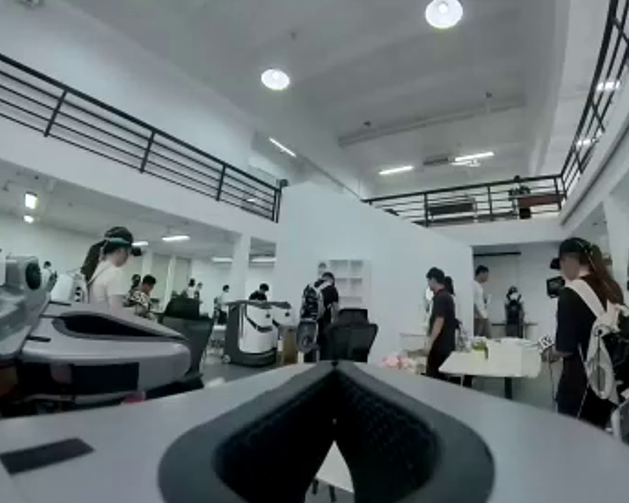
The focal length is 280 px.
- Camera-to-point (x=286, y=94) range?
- 5.90 m
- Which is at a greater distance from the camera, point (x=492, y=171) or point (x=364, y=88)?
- Point (x=492, y=171)
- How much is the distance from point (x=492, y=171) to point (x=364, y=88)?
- 4.92 m
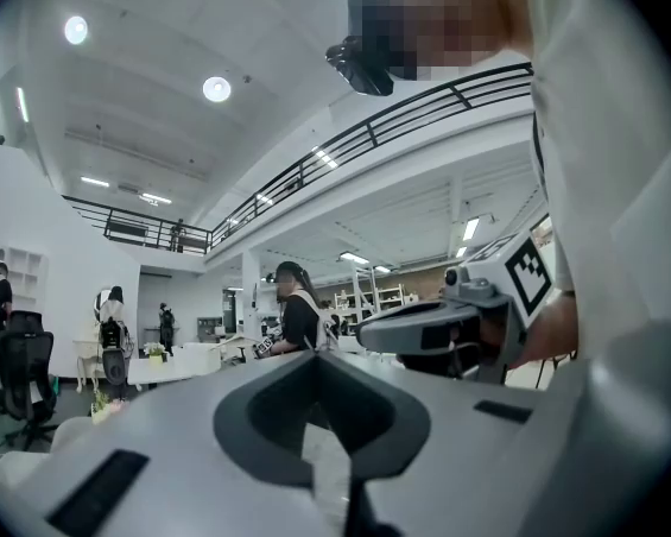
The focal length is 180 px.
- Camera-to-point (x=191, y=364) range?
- 1.06 m
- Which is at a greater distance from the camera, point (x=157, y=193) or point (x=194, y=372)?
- Point (x=157, y=193)
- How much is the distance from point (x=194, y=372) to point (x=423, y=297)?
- 6.94 m
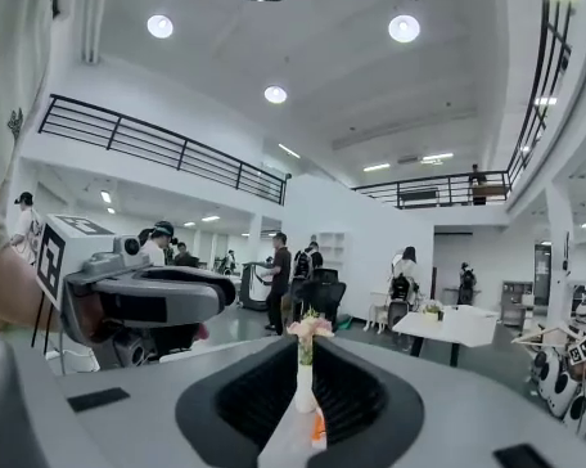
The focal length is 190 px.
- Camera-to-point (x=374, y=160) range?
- 7.20 m
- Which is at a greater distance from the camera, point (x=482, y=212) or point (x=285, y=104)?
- Point (x=285, y=104)
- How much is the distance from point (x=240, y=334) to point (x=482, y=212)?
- 5.44 m
